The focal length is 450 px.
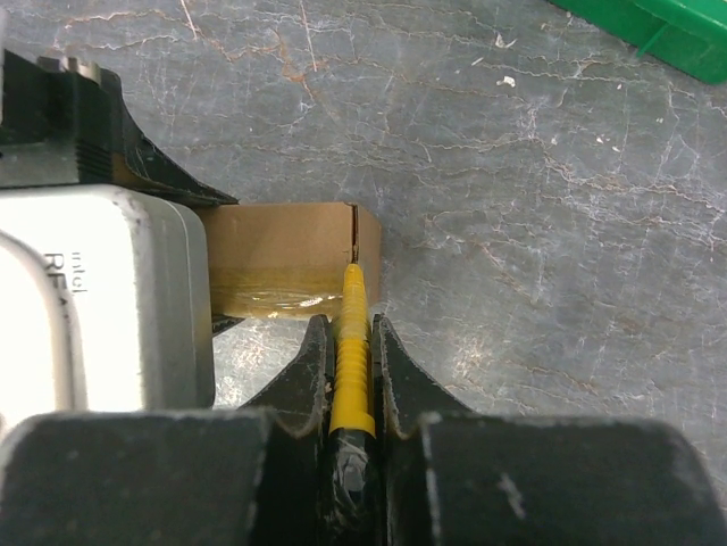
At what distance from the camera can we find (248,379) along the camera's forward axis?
0.972 ft

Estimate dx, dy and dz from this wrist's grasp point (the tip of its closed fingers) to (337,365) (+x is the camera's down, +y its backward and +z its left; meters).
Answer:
(0.005, 0.037, 0.004)

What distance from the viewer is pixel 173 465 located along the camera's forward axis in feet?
0.11

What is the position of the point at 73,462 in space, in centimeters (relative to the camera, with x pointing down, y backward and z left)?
(1.4, -3.3, 2.2)

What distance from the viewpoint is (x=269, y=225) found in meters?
0.20

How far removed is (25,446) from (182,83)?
32.1cm

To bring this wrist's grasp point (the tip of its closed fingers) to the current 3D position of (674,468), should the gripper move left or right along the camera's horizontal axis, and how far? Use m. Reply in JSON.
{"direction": "right", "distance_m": 0.025}

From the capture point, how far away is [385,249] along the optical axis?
0.922ft

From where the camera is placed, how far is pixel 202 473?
3.3 cm

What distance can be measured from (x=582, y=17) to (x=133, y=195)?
0.29m

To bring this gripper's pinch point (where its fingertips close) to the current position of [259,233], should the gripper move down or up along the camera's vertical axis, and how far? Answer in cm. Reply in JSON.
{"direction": "up", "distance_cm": 3.6}

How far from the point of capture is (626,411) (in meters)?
0.26

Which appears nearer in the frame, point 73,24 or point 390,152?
point 390,152

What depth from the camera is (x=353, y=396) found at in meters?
0.10

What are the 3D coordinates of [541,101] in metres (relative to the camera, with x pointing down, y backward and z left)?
(-0.104, -0.266, -0.109)

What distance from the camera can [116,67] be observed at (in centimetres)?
31.2

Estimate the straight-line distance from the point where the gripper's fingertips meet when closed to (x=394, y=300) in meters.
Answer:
0.13

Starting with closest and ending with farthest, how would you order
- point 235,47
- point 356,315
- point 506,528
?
point 506,528
point 356,315
point 235,47

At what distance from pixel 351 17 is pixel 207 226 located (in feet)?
0.58

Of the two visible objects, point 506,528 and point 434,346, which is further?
point 434,346

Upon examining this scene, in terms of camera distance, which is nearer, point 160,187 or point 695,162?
point 160,187

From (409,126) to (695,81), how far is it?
0.17 metres

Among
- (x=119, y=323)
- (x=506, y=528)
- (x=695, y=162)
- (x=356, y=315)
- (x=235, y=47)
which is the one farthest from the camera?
(x=235, y=47)

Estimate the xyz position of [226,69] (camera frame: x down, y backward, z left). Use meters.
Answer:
(-0.138, -0.299, 0.091)

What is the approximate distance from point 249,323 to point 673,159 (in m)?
0.28

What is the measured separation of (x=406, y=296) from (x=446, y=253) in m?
0.04

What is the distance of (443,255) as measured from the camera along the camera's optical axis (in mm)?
276
